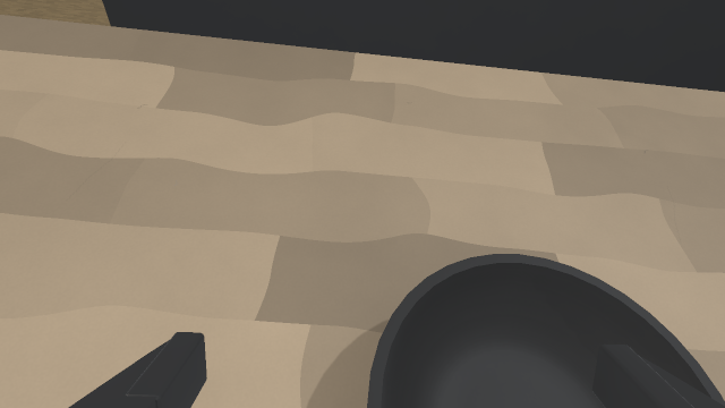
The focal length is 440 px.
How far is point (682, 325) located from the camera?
141 mm

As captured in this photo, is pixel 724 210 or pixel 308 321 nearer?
pixel 308 321

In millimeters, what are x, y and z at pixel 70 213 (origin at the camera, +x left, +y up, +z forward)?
(93, -3, 140)

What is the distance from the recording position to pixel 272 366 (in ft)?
0.384

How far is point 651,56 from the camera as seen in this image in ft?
1.964

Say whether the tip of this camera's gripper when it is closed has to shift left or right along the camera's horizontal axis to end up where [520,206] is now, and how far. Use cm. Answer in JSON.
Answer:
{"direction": "right", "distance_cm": 5.1}

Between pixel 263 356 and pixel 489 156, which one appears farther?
pixel 489 156

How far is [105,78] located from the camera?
18.3cm

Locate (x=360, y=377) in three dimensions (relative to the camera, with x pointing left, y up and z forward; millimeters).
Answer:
(0, -47, 118)

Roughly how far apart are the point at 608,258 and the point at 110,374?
16.0cm

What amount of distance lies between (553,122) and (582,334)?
0.367 feet

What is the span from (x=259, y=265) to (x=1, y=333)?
0.222 feet

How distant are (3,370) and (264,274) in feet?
0.221

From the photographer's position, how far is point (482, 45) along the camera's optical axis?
58.5cm

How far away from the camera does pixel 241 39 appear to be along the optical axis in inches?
22.60

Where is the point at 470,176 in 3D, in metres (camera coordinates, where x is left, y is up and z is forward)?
(-0.043, 0.011, 0.173)

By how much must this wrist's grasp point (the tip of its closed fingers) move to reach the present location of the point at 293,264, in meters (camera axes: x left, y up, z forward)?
(0.031, 0.018, 0.035)

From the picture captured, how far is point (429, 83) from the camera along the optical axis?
21.0 cm

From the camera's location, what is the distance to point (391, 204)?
6.24 inches

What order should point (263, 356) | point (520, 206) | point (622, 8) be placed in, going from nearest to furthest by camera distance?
point (263, 356)
point (520, 206)
point (622, 8)

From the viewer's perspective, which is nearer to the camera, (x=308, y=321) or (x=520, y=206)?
(x=308, y=321)

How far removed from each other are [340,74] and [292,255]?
4.06 inches

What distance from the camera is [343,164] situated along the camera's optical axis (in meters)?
0.168

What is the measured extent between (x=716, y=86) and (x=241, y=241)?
0.770m

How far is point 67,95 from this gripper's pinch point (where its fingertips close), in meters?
0.166

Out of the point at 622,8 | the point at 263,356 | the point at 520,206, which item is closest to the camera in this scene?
the point at 263,356
